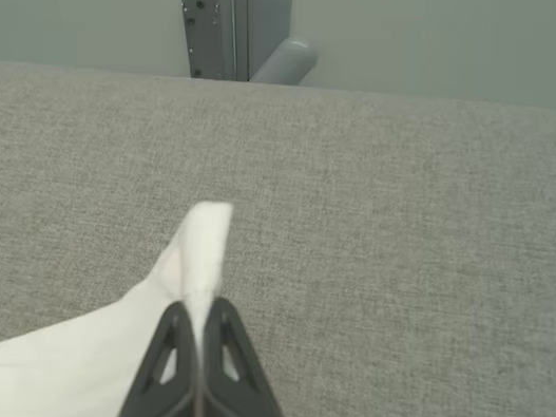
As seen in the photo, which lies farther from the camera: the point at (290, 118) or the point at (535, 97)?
In terms of distance to the camera, between the point at (290, 118) and the point at (535, 97) the larger belongs to the point at (535, 97).
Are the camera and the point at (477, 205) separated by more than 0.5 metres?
No.
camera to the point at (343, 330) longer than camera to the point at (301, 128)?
No.
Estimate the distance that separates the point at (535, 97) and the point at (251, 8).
The 3D distance between the point at (535, 97) and the point at (251, 8) comes to 0.292 metres.
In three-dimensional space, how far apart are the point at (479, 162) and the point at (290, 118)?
The distance of the point at (479, 162) from the point at (290, 118) is about 0.078 metres.
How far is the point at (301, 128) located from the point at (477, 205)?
Straight-line distance, the point at (301, 128) to the point at (477, 205): 0.076 metres.
